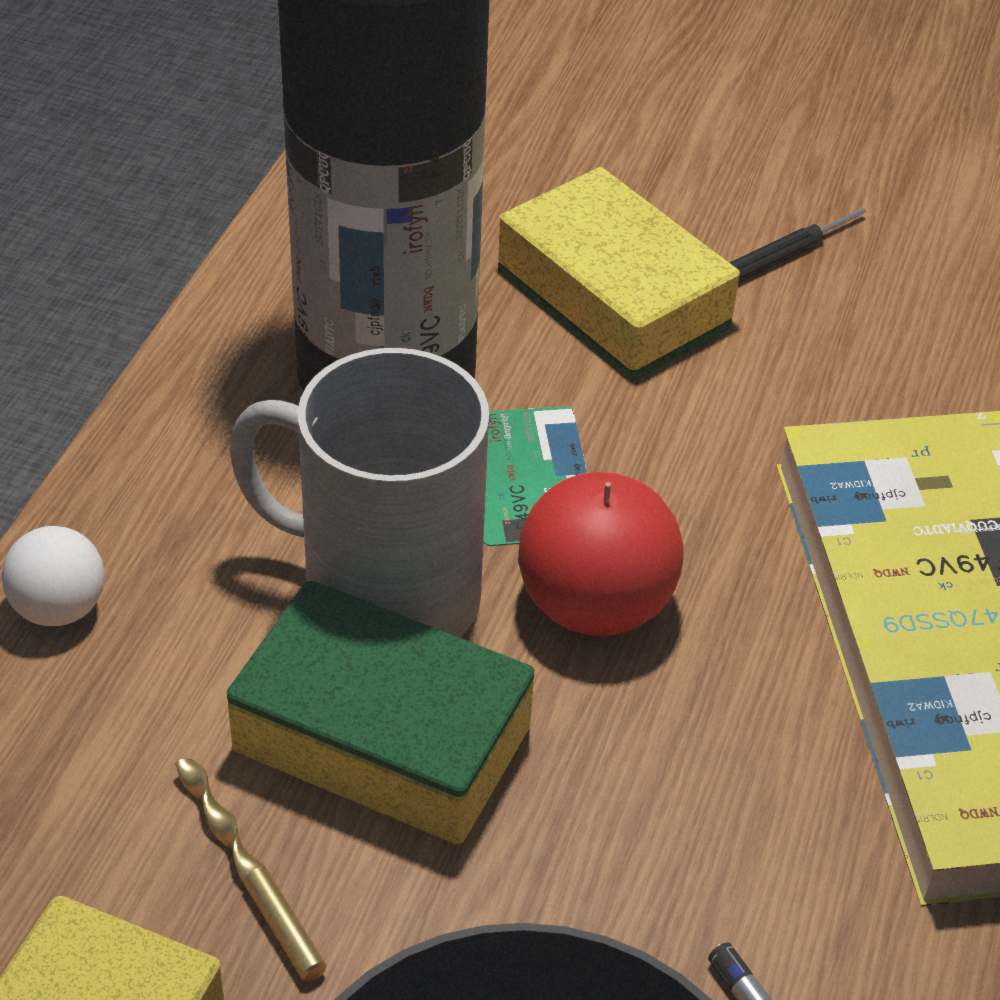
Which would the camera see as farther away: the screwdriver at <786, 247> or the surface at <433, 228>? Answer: The screwdriver at <786, 247>
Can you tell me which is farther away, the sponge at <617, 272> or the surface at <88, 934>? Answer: The sponge at <617, 272>
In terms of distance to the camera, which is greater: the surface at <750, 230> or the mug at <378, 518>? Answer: The surface at <750, 230>
